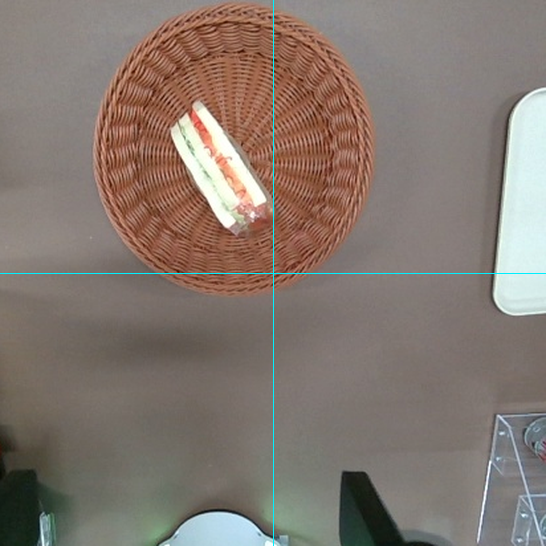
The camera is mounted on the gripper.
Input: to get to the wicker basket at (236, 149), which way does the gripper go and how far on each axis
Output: right by 1.9 cm; up by 15.7 cm; forward by 38.0 cm
